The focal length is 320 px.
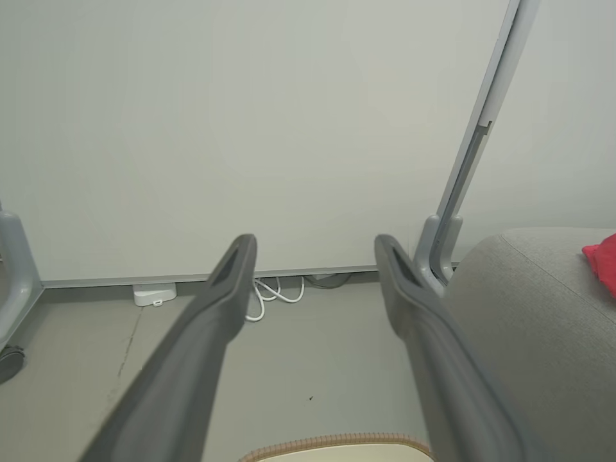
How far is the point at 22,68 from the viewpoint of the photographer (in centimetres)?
48.9

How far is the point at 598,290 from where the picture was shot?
16.10 inches

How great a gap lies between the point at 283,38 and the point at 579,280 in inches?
24.46

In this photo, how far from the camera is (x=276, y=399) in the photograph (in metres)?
0.596

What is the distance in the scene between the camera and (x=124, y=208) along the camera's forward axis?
25.23 inches

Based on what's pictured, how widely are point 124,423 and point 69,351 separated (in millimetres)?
757

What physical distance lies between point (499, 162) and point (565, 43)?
30.2 centimetres

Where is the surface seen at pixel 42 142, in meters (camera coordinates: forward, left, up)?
(0.549, 0.462, 0.154)

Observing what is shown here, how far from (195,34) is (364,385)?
72.4cm

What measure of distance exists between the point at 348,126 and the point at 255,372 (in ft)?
1.783

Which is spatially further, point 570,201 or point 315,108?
point 570,201

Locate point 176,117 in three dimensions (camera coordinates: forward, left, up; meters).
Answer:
(0.576, 0.239, 0.208)

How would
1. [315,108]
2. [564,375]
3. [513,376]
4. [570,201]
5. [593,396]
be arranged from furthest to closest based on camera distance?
[570,201] > [315,108] > [513,376] > [564,375] > [593,396]

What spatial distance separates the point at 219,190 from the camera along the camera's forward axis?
0.667m

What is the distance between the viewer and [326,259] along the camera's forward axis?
2.715 ft

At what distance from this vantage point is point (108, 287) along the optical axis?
798 millimetres

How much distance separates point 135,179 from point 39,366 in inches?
15.40

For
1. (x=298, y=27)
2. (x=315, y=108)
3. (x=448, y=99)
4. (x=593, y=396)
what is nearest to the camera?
(x=593, y=396)

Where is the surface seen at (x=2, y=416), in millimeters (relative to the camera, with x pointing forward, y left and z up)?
(512, 498, -303)

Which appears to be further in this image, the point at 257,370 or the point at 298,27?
the point at 257,370

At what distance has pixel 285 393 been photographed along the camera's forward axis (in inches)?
23.88

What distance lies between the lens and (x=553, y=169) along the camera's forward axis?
0.839m
